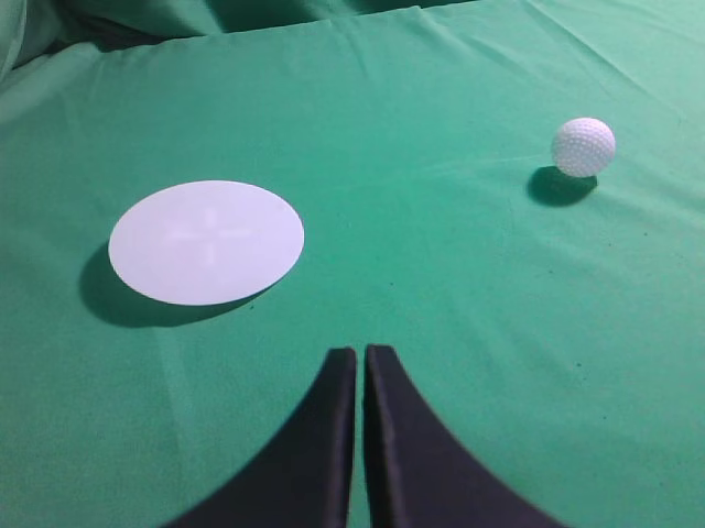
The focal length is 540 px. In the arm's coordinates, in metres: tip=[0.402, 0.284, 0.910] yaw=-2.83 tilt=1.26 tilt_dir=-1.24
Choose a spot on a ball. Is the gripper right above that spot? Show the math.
Ball: at (584, 146)
Where the gripper would land: below the picture
Error right in the picture ≈ 0.141 m
Error up in the picture ≈ 0.240 m
Picture right, in the arm's axes = (cos(yaw), sin(yaw)) = (cos(-2.83), sin(-2.83)) = (-0.952, -0.307)
Picture up, in the arm's axes = (-sin(yaw), cos(yaw)) = (0.307, -0.952)
Move = error right · picture right + error up · picture up = 0.141 · (-0.952, -0.307) + 0.240 · (0.307, -0.952) = (-0.061, -0.272) m
Target = tip + move = (0.402, 0.284) + (-0.061, -0.272) = (0.341, 0.012) m
Distance to move = √((-0.061)² + (-0.272)²) = 0.279 m
Lined up (within 0.02 m)? 0.279 ≥ 0.02, so no
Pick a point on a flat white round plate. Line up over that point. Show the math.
Flat white round plate: at (205, 240)
Where the gripper would land: below the picture
Error right in the picture ≈ -0.103 m
Error up in the picture ≈ 0.195 m
Picture right, in the arm's axes = (cos(yaw), sin(yaw)) = (cos(-2.83), sin(-2.83)) = (-0.952, -0.307)
Picture up, in the arm's axes = (-sin(yaw), cos(yaw)) = (0.307, -0.952)
Move = error right · picture right + error up · picture up = -0.103 · (-0.952, -0.307) + 0.195 · (0.307, -0.952) = (0.158, -0.154) m
Target = tip + move = (0.402, 0.284) + (0.158, -0.154) = (0.560, 0.130) m
Distance to move = √(0.158² + (-0.154)²) = 0.221 m
Lined up before the move (within 0.02 m)? 0.221 ≥ 0.02, so no
